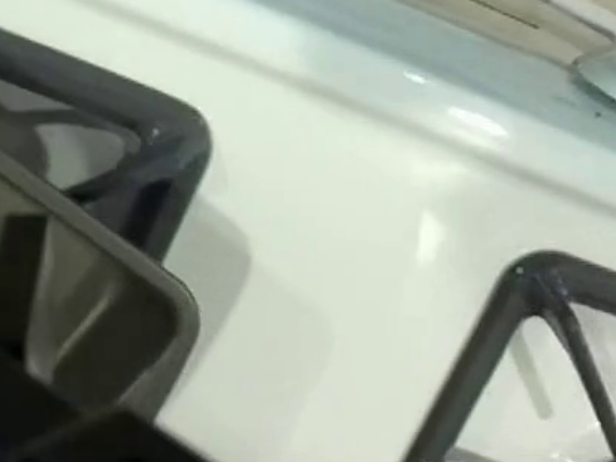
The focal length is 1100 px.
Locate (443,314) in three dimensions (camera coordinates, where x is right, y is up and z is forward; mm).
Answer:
(57, -35, 497)

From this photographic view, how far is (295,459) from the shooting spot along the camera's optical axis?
0.51 metres

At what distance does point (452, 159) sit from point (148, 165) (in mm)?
126

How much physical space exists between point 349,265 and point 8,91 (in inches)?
6.37

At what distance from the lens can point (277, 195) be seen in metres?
0.46

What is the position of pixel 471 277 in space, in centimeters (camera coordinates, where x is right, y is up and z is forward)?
(6.9, -1.9, 49.3)

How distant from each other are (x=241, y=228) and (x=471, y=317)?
4.41 inches

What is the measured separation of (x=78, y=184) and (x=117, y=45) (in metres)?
0.06

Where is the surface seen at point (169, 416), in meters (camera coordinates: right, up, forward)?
(-0.062, -0.081, 0.489)

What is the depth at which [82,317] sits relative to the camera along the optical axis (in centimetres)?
43.4

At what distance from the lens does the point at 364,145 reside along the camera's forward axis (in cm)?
45.8

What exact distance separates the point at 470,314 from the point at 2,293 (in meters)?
0.39

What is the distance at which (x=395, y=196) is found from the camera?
470mm

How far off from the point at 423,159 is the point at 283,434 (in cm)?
14.0

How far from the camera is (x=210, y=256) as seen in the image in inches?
18.34

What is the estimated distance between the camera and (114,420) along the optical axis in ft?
0.32

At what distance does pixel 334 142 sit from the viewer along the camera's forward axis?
0.46 metres

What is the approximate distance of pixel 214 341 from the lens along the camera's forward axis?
0.48 metres
